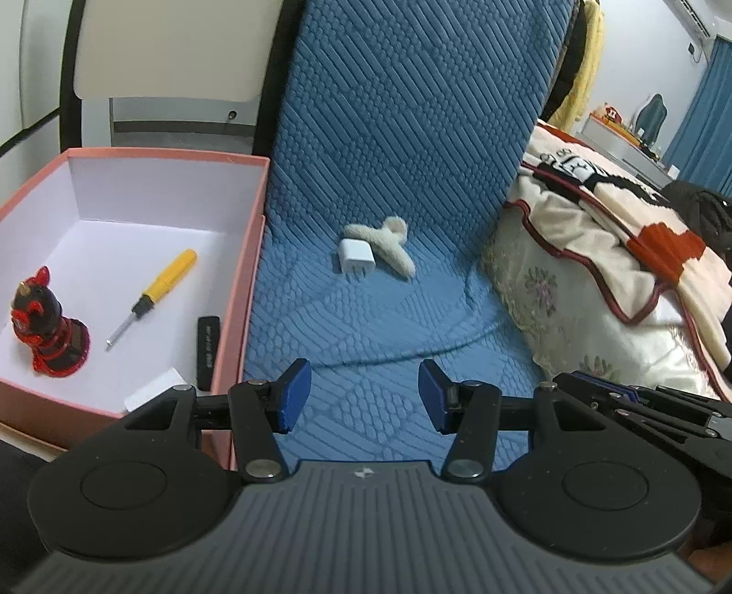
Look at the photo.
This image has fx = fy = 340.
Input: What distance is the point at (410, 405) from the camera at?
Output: 324 millimeters.
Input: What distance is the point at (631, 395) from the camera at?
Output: 153 millimeters.
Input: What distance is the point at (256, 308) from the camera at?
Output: 365 millimeters.
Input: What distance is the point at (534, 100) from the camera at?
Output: 397 millimeters.
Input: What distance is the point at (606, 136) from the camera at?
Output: 1675 millimeters.
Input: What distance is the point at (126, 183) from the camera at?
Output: 360 millimeters.
